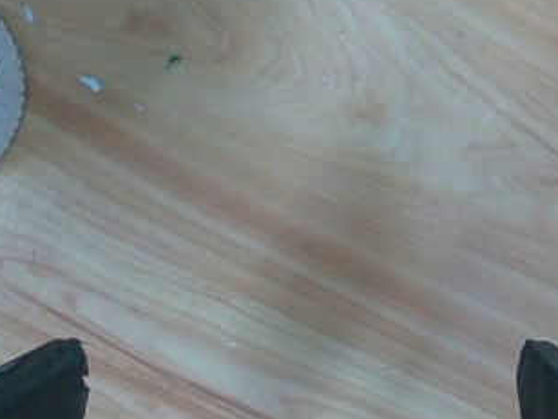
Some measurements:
Prompt: In this image, which is closer: pixel (6, 372) or pixel (187, 97)?
1) pixel (6, 372) 2) pixel (187, 97)
Response: 1) pixel (6, 372)

Prompt: What's the spatial distance between pixel (408, 22) and pixel (261, 26)?
1) 1.5 centimeters 2) 2.6 centimeters 3) 4.5 centimeters
Response: 3) 4.5 centimeters

Prompt: Estimate depth: pixel (261, 26).
1) 15.4 centimeters 2) 6.4 centimeters 3) 9.9 centimeters 4) 23.9 centimeters
Response: 4) 23.9 centimeters

